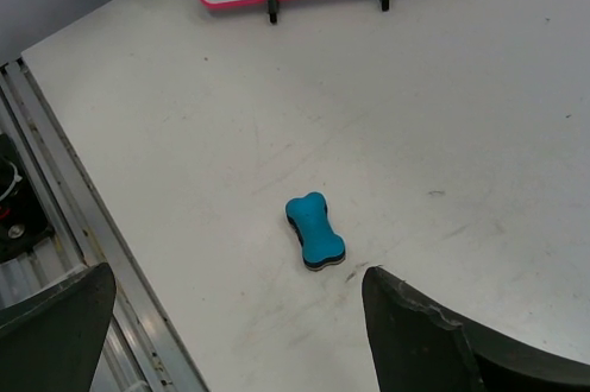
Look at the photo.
Q1. How far away does the blue eraser at pixel (321, 244) sit from the point where this was shot?
Options: 283 mm | 422 mm | 189 mm | 127 mm
A1. 422 mm

Q2. How far to the left or right of where the gripper is pointing is the blue eraser at pixel (321, 244)?
Options: 63 mm left | 63 mm right
A2. 63 mm right

